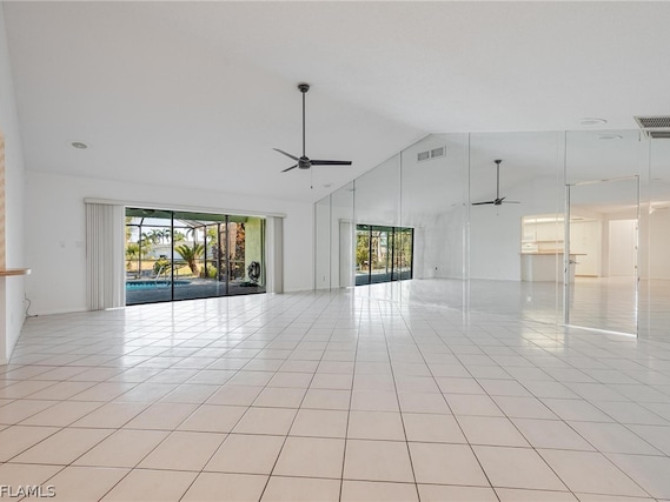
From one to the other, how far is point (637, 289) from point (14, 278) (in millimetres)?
8751

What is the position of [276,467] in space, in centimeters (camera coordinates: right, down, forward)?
(-33, 124, 190)

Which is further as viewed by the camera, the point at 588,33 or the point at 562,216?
the point at 562,216

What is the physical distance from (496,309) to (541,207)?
7.39 ft

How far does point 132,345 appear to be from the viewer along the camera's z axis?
4.46m

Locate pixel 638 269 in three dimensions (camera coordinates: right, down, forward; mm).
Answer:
(4679, 291, 4886)

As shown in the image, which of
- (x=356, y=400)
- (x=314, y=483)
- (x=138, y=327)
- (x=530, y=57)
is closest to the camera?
(x=314, y=483)

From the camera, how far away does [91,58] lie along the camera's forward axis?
3828 millimetres

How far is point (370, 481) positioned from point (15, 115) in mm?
6192

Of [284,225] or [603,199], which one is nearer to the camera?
[603,199]

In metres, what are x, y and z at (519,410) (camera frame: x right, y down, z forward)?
(1.45, 1.25, 2.52)

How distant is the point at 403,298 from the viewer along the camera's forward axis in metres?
8.10

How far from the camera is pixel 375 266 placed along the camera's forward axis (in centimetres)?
1113

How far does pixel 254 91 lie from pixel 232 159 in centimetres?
230

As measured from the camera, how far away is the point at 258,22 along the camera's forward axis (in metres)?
3.28

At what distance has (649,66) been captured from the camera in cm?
316

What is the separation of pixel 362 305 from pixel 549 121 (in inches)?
195

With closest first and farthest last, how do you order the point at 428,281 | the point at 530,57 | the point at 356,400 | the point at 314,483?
the point at 314,483 < the point at 356,400 < the point at 530,57 < the point at 428,281

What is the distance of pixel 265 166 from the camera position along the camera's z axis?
7.25 m

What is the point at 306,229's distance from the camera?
33.2 feet

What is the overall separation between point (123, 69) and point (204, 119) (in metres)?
1.33

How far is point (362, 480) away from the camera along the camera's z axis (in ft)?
5.84
